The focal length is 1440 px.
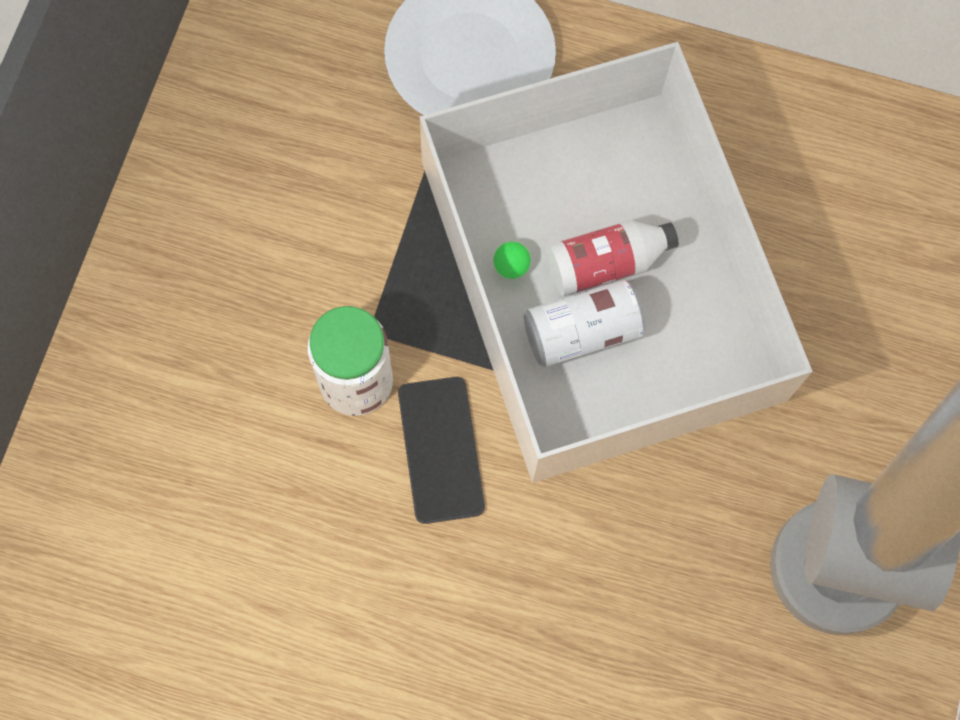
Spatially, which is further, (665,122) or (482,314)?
(665,122)

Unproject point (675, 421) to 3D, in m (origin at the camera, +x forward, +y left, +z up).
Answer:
(1.508, -0.204, -0.064)

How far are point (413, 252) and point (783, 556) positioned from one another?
1.744ft

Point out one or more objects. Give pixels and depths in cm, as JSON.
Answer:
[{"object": "can", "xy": [584, 323], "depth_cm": 155.9}, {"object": "jar", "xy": [351, 360], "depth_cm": 145.4}]

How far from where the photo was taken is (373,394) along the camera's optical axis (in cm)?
153.2

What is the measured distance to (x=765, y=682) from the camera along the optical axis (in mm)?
1520

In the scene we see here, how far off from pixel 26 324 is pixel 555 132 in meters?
0.636

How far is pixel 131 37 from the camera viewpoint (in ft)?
5.209

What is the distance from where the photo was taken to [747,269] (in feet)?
5.211

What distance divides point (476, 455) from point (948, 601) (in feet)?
1.740

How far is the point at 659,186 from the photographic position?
5.498 feet

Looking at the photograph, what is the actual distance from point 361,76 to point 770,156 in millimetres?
492

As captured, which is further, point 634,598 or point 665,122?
point 665,122

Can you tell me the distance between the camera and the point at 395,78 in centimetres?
169.2

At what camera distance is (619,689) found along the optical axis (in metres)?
1.515

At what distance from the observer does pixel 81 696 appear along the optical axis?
150.4cm

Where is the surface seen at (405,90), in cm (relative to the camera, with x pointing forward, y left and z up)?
(168.9, 8.7, 31.6)

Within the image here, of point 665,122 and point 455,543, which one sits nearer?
point 455,543
